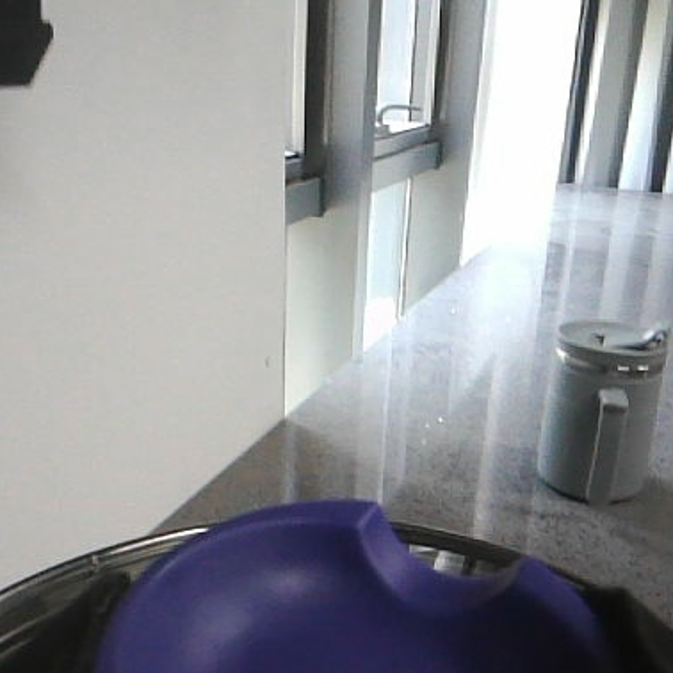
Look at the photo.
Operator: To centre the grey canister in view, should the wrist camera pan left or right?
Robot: right
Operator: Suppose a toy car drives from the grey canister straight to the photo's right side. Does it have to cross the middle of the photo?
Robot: no
